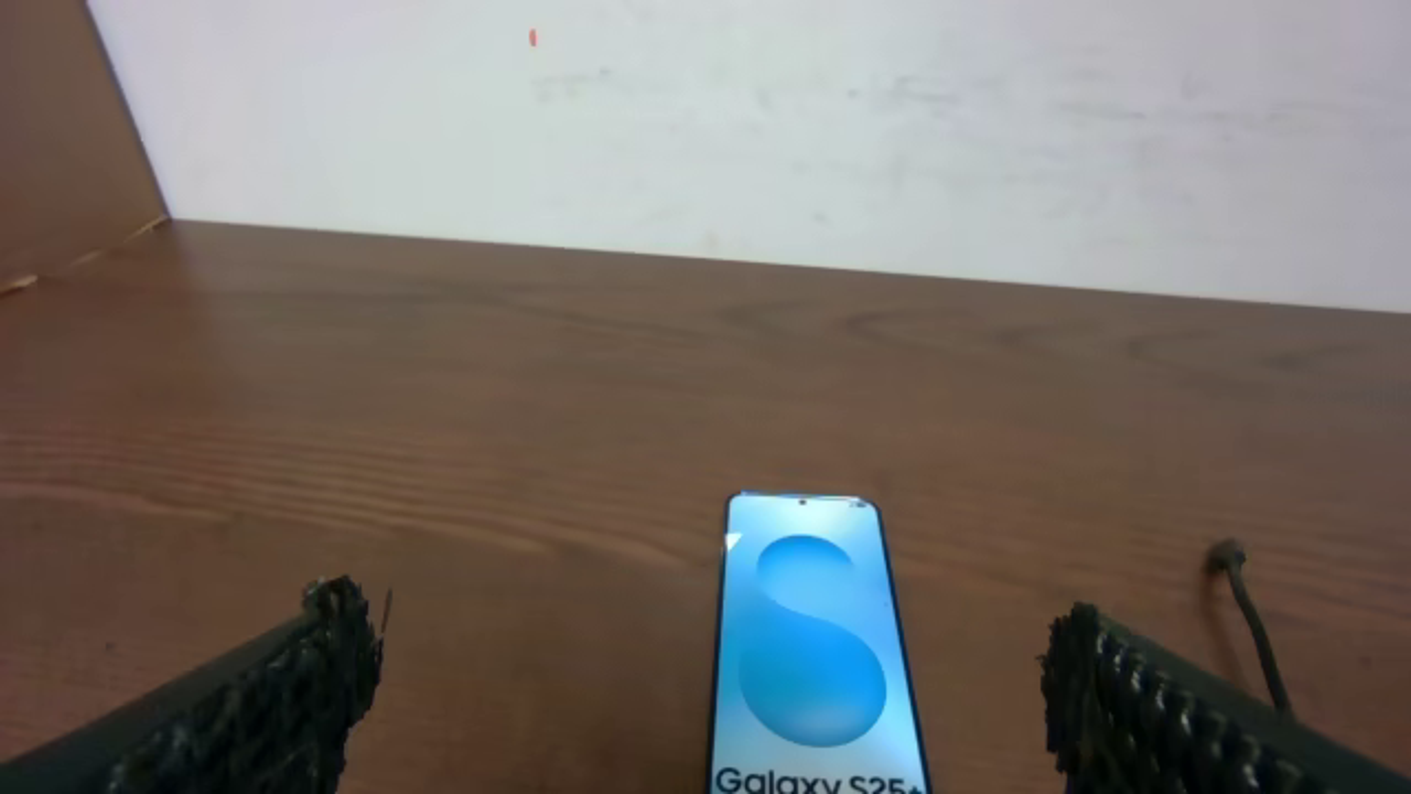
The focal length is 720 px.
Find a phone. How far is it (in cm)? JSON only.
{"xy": [816, 726], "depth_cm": 25.2}
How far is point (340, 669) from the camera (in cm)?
9.4
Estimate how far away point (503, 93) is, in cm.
55.5
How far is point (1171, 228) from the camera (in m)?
0.57
